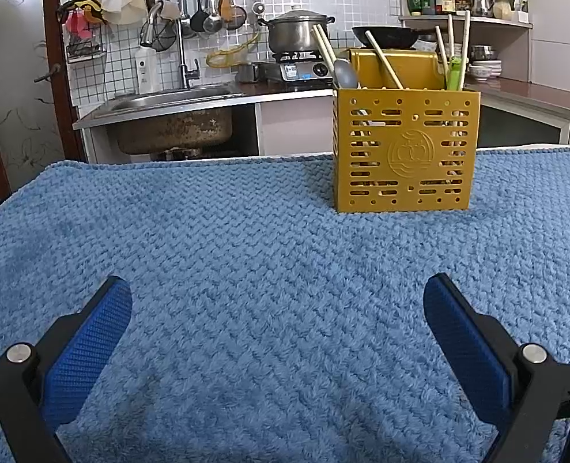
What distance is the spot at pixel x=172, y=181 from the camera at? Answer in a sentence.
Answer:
The spot at pixel x=172, y=181 sits 47.0 centimeters from the camera.
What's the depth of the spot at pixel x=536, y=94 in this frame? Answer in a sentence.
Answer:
The spot at pixel x=536, y=94 sits 109.2 centimeters from the camera.
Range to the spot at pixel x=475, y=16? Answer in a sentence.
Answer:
The camera is separated from the spot at pixel x=475, y=16 by 136.5 centimeters.
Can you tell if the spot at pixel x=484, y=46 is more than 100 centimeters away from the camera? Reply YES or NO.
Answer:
YES
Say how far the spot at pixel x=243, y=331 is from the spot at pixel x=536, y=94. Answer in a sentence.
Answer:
Measured point to point, the spot at pixel x=243, y=331 and the spot at pixel x=536, y=94 are 147.3 centimeters apart.
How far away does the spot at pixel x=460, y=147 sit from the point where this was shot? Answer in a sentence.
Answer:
From the viewpoint of this photo, the spot at pixel x=460, y=147 is 33.0 centimeters away.
